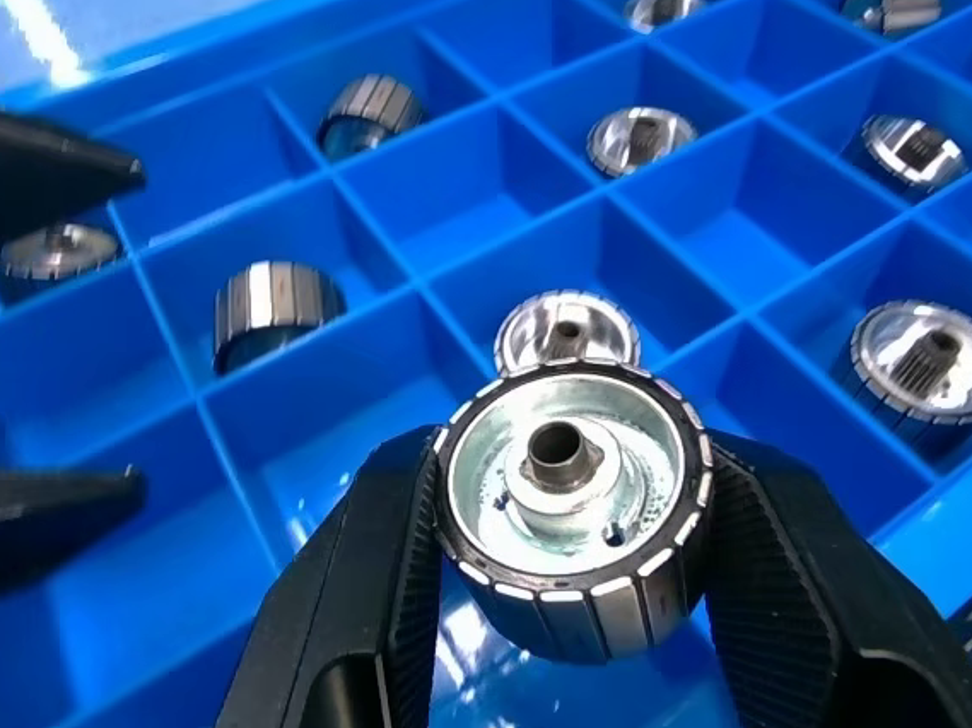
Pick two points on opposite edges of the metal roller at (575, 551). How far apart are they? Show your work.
Physical size ≈ 3.9 cm
Opposite edges: (575, 361), (575, 662)
Apparent size = 662 - 361 = 301 px
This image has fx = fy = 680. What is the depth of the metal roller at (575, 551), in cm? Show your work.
Depth = focal length · physical size / apparent size = 680 · 3.9 / 301 = 8.8 cm
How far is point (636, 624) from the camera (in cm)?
8.0
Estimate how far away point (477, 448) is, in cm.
9.2
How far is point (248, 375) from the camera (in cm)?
16.0
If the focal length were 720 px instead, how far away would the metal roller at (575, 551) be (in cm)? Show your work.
Depth = focal length · physical size / apparent size = 720 · 3.9 / 301 = 9.3 cm
